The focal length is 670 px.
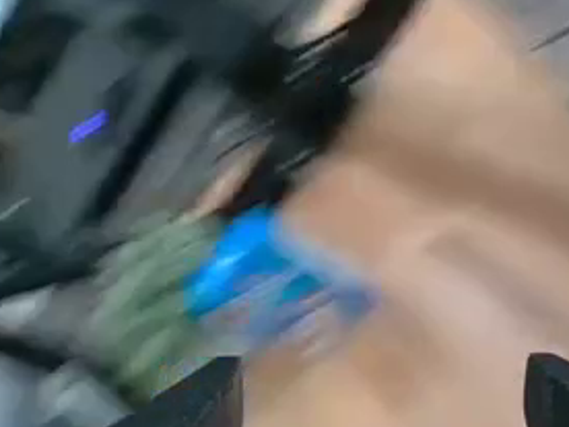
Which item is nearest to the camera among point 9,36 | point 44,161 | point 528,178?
point 528,178

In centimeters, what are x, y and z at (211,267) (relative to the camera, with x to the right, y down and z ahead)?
(-5.4, 4.1, 50.2)

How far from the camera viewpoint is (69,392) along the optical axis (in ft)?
2.274

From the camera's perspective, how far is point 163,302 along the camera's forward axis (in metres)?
0.576

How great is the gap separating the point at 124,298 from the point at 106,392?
171mm

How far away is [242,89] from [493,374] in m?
0.364

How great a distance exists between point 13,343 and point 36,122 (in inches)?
36.84

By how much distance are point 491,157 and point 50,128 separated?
1.075 m

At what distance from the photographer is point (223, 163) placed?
867 millimetres

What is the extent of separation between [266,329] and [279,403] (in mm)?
89

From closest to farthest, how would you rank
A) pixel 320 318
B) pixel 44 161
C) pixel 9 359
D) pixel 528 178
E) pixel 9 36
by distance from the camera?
1. pixel 528 178
2. pixel 320 318
3. pixel 9 359
4. pixel 44 161
5. pixel 9 36

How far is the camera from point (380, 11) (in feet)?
2.396

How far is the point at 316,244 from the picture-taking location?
25.19 inches

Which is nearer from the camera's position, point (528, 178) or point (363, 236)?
point (528, 178)

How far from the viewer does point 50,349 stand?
0.698m

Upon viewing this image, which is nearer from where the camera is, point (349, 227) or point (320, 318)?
point (320, 318)

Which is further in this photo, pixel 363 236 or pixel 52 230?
pixel 52 230

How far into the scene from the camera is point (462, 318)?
465 mm

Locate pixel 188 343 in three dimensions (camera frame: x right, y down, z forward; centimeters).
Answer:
(-8.1, 11.2, 57.2)

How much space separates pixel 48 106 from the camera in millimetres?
1491

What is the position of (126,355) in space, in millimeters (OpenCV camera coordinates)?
(-136, 124, 583)

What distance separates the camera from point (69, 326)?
27.75 inches

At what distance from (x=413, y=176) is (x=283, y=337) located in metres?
0.179
